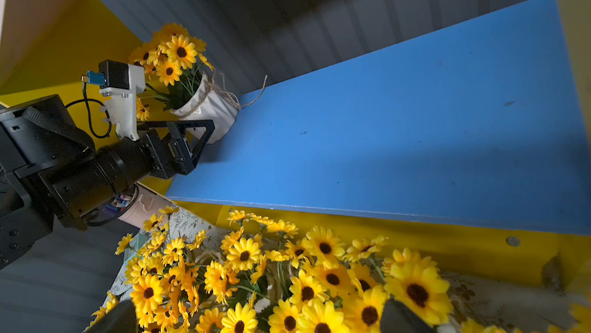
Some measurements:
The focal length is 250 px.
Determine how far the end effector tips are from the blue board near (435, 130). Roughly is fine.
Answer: 21 centimeters
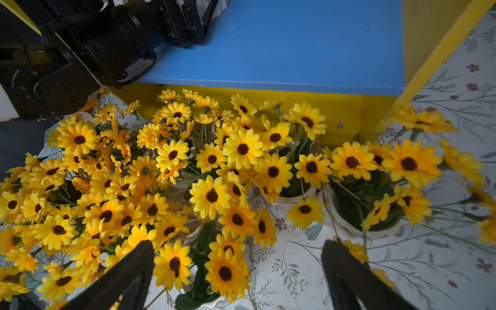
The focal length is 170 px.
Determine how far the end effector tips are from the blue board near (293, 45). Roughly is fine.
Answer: 24 centimeters
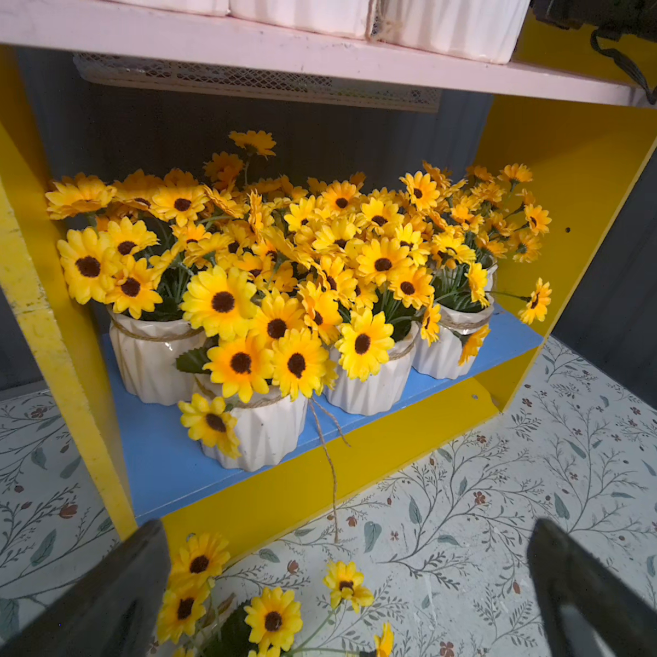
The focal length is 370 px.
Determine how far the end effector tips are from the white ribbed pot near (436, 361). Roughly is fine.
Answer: 30 centimeters
